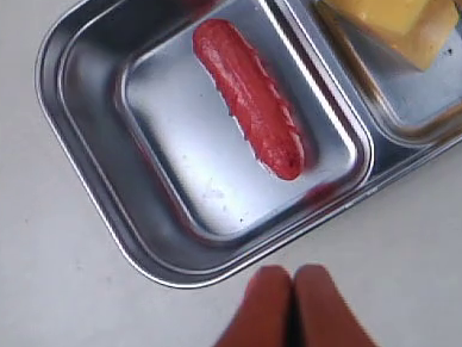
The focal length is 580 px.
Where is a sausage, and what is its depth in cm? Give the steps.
Pixel: (261, 111)
Edge pixels: (208, 21), (298, 175)
Apparent size = sqrt((298 - 208)^2 + (175 - 21)^2) = 178 px
Physical size ≈ 9.6 cm
Distance = focal length * physical size / apparent size = 580 * 9.6 / 178 = 31.3 cm
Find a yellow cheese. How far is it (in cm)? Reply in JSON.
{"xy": [401, 4], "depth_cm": 28.5}
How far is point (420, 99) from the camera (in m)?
0.32
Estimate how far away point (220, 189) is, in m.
0.34
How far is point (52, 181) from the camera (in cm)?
35.6
